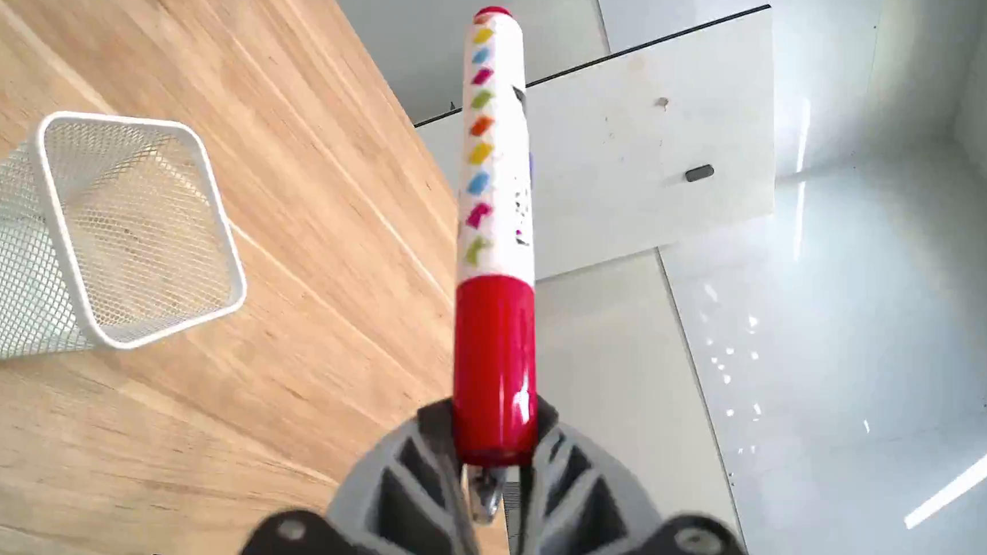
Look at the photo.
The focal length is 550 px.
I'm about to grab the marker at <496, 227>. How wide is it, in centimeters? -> Close to 1.7 cm.
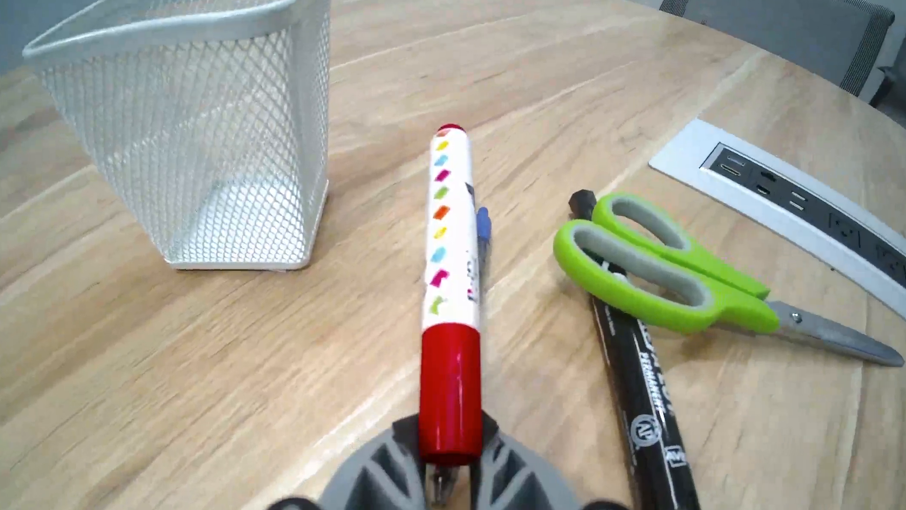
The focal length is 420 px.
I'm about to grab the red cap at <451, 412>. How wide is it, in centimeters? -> Close to 1.5 cm.
